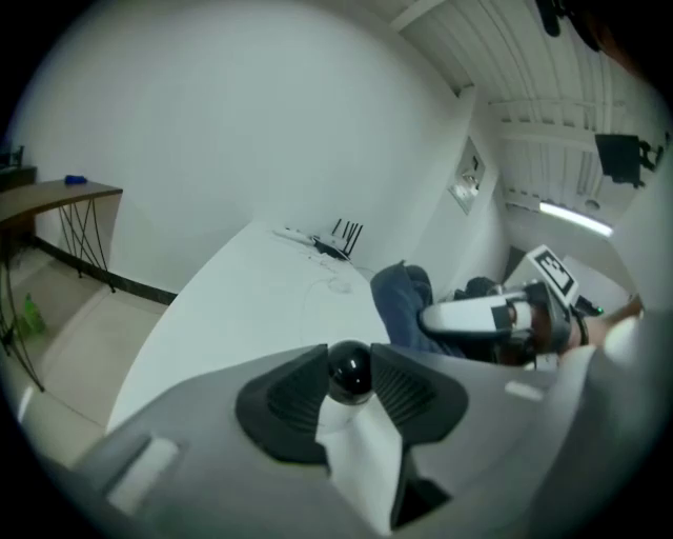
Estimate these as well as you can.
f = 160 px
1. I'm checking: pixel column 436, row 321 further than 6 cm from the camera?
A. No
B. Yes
B
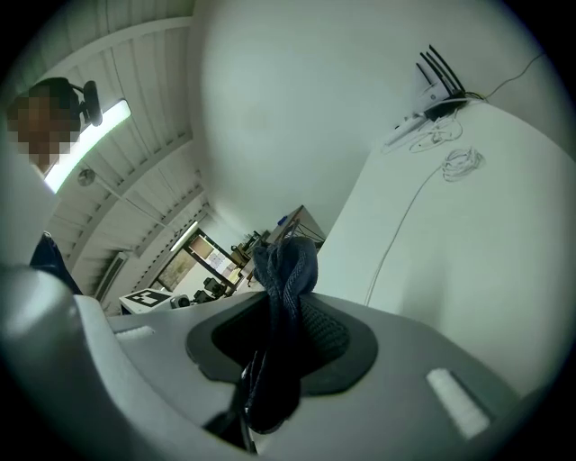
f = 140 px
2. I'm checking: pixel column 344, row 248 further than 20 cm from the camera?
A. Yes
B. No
A
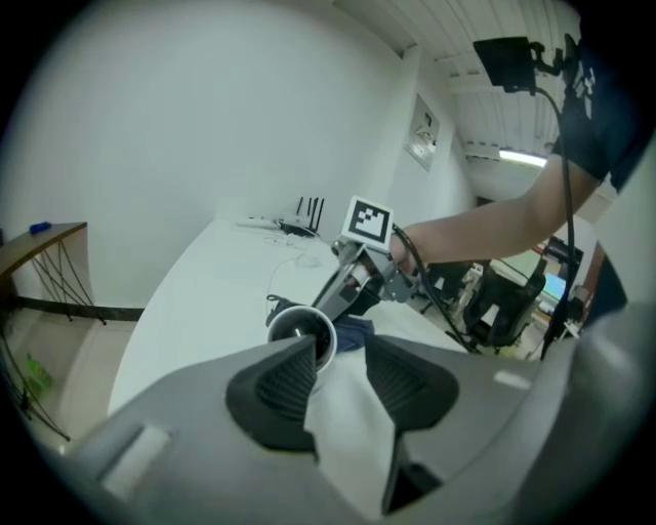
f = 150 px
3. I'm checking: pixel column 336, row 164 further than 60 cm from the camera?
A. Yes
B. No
A
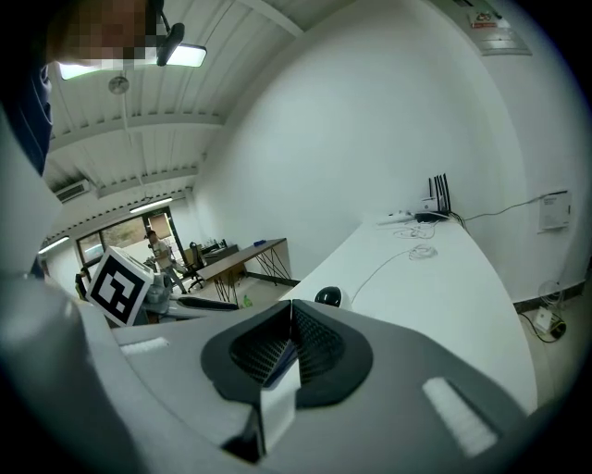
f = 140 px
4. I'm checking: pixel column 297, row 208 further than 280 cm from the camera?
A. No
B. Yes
A
